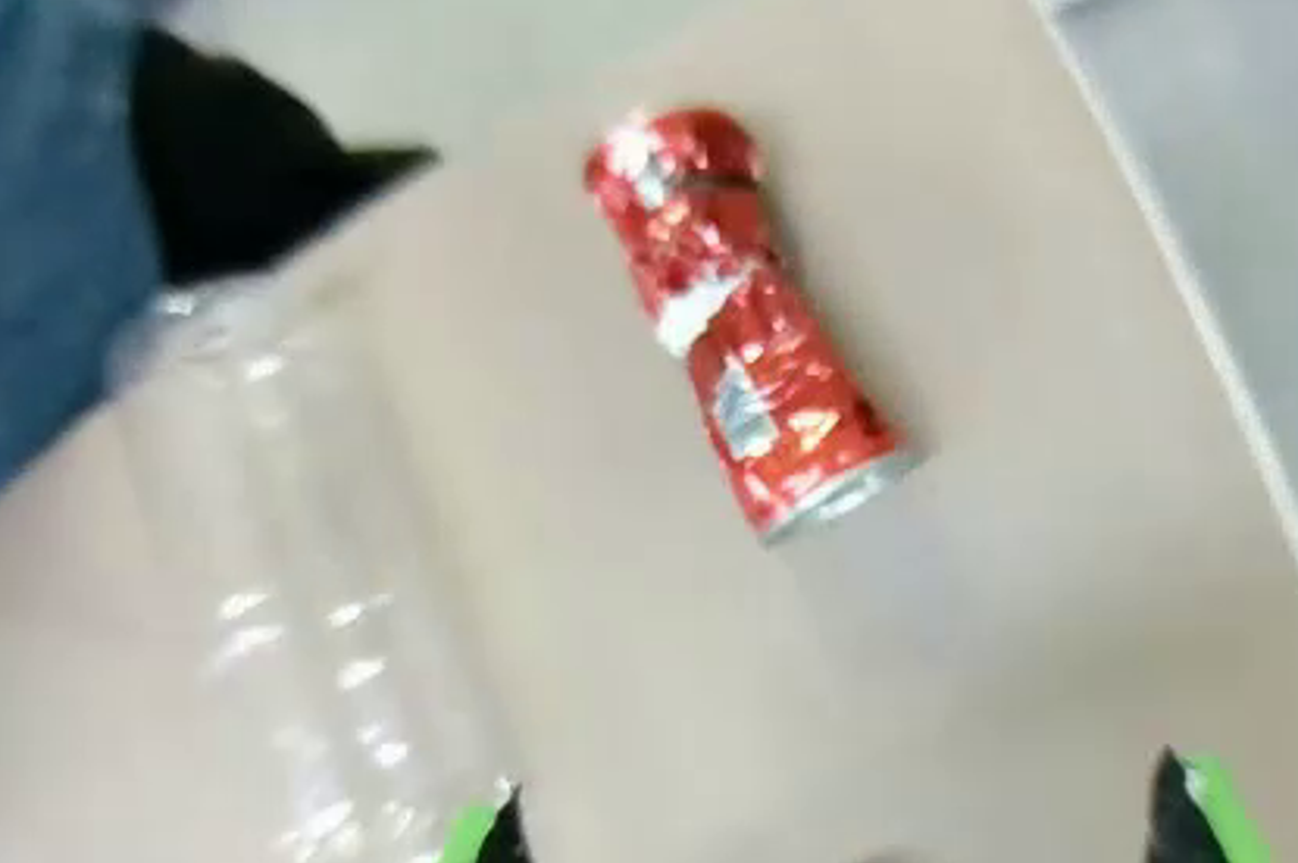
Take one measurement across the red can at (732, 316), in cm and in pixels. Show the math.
True size ≈ 4.1 cm
Endpoints: (667, 349), (796, 285)
Size in the image = sqrt((796 - 667)^2 + (349 - 285)^2) = 144 px
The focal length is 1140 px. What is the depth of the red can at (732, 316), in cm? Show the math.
Depth = focal length * true size / size in the image = 1140 * 4.1 / 144 = 32.5 cm
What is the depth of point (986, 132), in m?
0.341
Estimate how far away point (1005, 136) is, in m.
0.340
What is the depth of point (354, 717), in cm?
40.6
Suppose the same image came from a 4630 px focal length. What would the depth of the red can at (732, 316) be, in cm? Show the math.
Depth = focal length * true size / size in the image = 4630 * 4.1 / 144 = 131.8 cm
